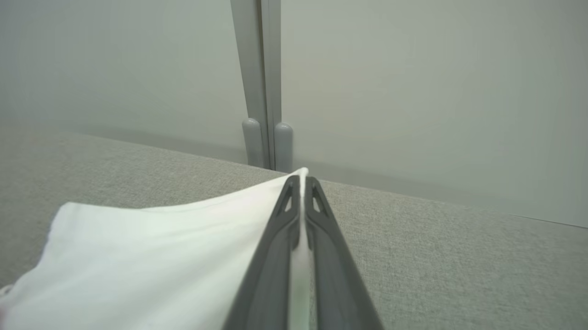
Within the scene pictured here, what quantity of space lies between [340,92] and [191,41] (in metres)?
0.28

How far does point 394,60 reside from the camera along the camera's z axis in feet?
1.15

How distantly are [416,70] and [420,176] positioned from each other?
22.3 centimetres

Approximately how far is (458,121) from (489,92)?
0.06 metres

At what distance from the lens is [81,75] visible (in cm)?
48.8

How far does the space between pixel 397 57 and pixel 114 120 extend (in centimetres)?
64.7

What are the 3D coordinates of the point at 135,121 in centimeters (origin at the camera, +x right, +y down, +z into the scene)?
(-38.3, -10.1, 54.7)

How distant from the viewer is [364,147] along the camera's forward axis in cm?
46.3

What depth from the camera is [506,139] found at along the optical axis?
38.0cm

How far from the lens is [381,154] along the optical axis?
464 mm

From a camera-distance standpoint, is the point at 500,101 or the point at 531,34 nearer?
the point at 531,34

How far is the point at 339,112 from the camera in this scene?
0.42 m

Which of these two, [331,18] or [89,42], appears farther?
[89,42]

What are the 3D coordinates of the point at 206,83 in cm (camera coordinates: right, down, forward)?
(-16.9, -15.5, 44.1)

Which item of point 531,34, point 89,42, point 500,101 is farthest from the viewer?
point 89,42

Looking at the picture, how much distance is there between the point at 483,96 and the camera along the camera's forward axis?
0.35 meters

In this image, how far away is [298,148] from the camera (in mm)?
489
